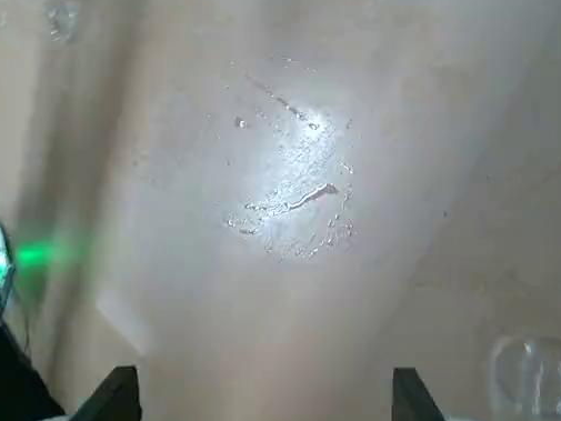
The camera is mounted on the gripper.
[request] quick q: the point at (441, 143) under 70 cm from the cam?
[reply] Yes
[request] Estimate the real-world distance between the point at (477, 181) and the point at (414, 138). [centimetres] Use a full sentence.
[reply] The vector from the point at (477, 181) to the point at (414, 138) has a length of 8.1 cm.
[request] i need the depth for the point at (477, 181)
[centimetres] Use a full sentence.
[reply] The z-distance from the camera to the point at (477, 181) is 43.2 cm.
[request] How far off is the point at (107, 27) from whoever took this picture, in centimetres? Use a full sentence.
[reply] From where the picture was taken, the point at (107, 27) is about 78.9 cm away.
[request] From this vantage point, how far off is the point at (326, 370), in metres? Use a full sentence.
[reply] The camera sees the point at (326, 370) at a depth of 0.558 m.
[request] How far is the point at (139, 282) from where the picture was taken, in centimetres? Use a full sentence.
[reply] The camera sees the point at (139, 282) at a depth of 78.8 cm.
